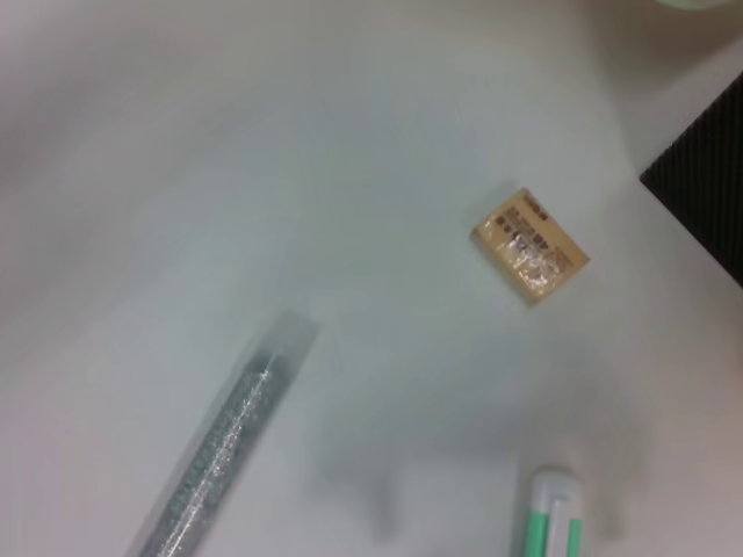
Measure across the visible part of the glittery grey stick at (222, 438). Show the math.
True size ≈ 1.4 cm
Edge pixels: (209, 430), (247, 452)
Size in the image = √((247 - 209)² + (452 - 430)²) = 44 px
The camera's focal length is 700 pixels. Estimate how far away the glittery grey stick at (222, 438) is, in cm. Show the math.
Depth = focal length · true size / size in the image = 700 · 1.4 / 44 = 22.3 cm
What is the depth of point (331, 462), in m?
0.223
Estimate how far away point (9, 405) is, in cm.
23.0
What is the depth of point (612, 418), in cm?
22.3
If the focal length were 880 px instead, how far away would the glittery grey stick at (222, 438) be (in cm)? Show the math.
Depth = focal length · true size / size in the image = 880 · 1.4 / 44 = 28.0 cm
